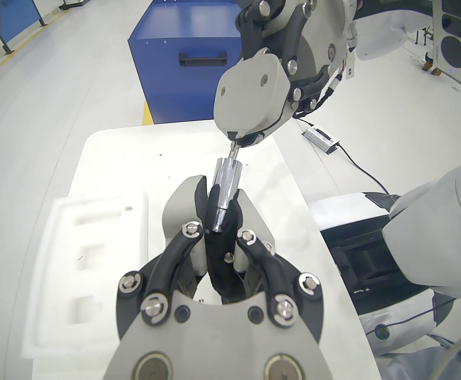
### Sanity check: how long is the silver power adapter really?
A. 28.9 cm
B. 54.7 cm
A

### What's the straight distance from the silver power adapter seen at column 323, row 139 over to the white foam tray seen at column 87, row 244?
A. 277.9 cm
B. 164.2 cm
B

